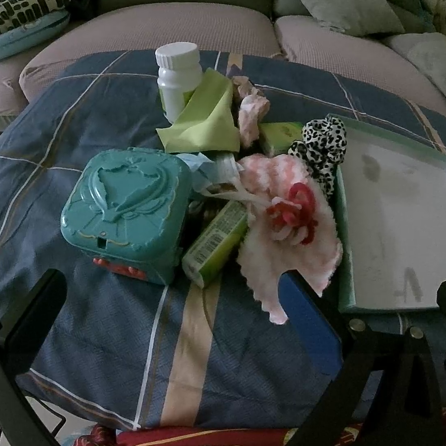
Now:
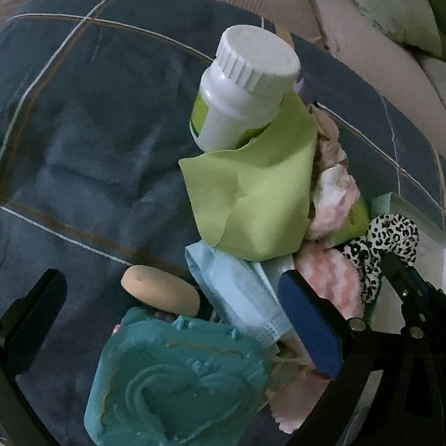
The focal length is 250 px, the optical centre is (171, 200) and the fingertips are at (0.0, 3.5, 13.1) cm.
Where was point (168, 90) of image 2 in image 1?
[150, 100]
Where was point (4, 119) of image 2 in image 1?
[54, 124]
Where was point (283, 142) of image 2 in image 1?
[210, 96]
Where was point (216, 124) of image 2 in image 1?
[168, 97]
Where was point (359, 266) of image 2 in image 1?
[304, 160]
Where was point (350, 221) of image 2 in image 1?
[286, 134]
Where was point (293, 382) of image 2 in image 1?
[249, 233]
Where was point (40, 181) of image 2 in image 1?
[74, 154]
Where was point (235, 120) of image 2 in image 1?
[174, 90]
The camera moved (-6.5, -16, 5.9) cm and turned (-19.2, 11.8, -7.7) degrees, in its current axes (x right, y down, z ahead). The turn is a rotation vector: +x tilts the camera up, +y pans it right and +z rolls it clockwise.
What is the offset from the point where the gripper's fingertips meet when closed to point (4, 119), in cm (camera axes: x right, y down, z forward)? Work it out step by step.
Same point in image 1: (54, 124)
Lens distortion: large, but it mostly cancels out here
With the camera's turn undone = (54, 124) rotated by (19.2, -11.8, 7.7) degrees = (-30, -31)
Parallax in y = -31 - 119 = -150 px
Pixels from centre = -31 - 200 = -231 px
Depth = (focal length · move down - pixels from centre · move ahead) / parallax = (250 · (-16) - (-231) · 5.9) / (-150) = (-4000 - (-1362.9)) / (-150) = -2637.1 / (-150) = 17.6 cm
Right of the camera ≈ -14.7 cm
Down from the camera ≈ -7.1 cm
From the fingertips = (right, down, depth) - fingertips = (-14.7, -7.1, 17.6) - (0.0, 3.5, 13.1) = (-14.7, -10.6, 4.5) cm
Is that point where the fingertips would close? no
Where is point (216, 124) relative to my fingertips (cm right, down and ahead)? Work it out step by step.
Same point in image 1: (168, 97)
Lens distortion: small
With the camera's turn undone = (168, 97) rotated by (19.2, -11.8, 7.7) degrees = (133, -29)
Parallax in y = -29 - 124 = -153 px
Pixels from centre = -29 - 200 = -229 px
Depth = (focal length · move down - pixels from centre · move ahead) / parallax = (250 · (-16) - (-229) · 5.9) / (-153) = (-4000 - (-1351.1)) / (-153) = -2648.9 / (-153) = 17.3 cm
Right of the camera ≈ 3.3 cm
Down from the camera ≈ -5.4 cm
From the fingertips = (right, down, depth) - fingertips = (3.3, -5.4, 17.3) - (0.0, 3.5, 13.1) = (3.3, -8.9, 4.2) cm
Is that point where the fingertips would close? no
